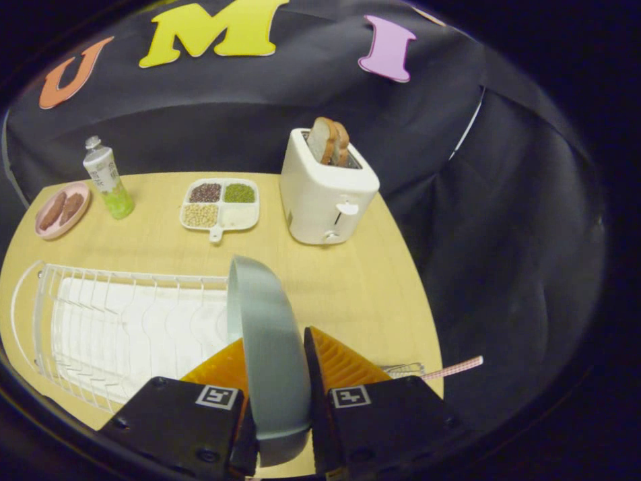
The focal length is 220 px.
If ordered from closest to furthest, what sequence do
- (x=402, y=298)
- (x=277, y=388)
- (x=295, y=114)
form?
(x=277, y=388)
(x=402, y=298)
(x=295, y=114)

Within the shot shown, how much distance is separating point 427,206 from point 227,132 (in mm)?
783

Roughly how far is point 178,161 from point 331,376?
0.672 m

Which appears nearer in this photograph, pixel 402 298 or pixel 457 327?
pixel 402 298

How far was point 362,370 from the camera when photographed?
8.7 cm

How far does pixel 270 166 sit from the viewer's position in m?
0.609

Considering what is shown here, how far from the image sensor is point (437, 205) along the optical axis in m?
0.755

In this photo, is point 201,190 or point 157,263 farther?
point 201,190

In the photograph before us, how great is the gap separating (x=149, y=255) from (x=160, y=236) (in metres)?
0.054

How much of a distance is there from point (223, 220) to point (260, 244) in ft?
0.309

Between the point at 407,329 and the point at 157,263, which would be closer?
the point at 157,263

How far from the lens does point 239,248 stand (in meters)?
0.381

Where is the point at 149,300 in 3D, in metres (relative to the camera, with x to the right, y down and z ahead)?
(-0.265, 0.108, 0.250)

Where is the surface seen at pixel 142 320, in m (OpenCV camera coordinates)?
(-0.266, 0.141, 0.224)

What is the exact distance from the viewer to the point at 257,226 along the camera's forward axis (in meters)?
0.431

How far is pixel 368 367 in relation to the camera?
0.090 metres

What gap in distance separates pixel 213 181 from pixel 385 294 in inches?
19.57

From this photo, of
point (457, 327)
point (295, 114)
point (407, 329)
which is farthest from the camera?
point (457, 327)

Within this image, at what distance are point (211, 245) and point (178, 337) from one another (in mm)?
202

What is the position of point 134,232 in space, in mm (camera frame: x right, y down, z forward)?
(-379, -24, 324)

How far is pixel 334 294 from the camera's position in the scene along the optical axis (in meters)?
0.374

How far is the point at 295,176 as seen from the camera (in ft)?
1.225

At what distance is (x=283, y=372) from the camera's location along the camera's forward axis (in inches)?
2.98
